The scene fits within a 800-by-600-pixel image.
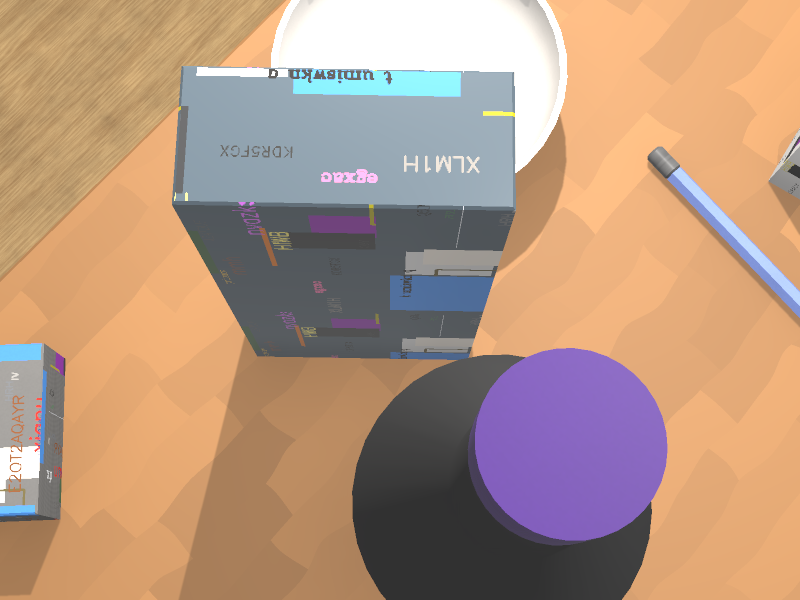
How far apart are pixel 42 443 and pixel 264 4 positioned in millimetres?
1183

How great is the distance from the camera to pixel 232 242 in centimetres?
32.8

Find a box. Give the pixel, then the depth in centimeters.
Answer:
(348, 203), 29.7 centimeters

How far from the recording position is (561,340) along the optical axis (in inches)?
19.27

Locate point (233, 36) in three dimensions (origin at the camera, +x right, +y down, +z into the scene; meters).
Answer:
(-0.223, -0.353, 1.527)

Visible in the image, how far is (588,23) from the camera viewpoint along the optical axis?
52.7 cm

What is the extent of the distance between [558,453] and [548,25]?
1.124ft

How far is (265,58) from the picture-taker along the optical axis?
52.2 centimetres

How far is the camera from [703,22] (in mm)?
528

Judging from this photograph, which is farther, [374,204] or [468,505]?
[374,204]

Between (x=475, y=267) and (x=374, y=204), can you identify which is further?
(x=475, y=267)

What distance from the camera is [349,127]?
0.991ft

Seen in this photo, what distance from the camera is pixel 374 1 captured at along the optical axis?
513 mm

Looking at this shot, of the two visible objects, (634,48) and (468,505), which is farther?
(634,48)

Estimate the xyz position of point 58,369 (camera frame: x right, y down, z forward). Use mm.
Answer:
(-142, 29, 474)

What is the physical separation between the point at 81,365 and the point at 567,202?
22.3cm

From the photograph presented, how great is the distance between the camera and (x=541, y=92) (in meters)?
0.49

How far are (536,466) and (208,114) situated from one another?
0.538 ft
